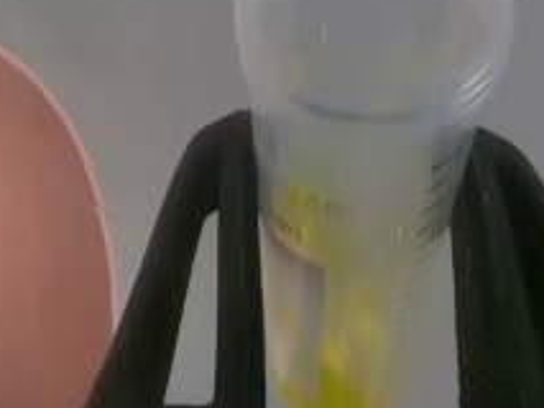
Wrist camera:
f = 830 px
Can you estimate how far the point at x=47, y=322 is from the point at x=52, y=177? Answer in meters. Leave out the unit.
0.050
Verify: the point at x=537, y=274 has smaller depth from the camera than the point at x=37, y=62. Write 1 for yes and 0 for no.
1
What's the depth of the point at x=67, y=172 in this frame? Answer in meters. Leave out the unit.
0.267
For the log: distance between the point at x=67, y=172 and the point at x=37, y=62? Answer in meters. Leave out the unit.
0.088
Roughly how far is the point at x=537, y=274 from the point at x=154, y=156 in the actual scene? Answer in meters. Leave out the unit.
0.264
Estimate the camera's range to the point at x=52, y=177. Answer in meters. Leave out the unit.
0.267
distance from camera to the point at x=154, y=156? Answer in meters. Leave out the unit.
0.344
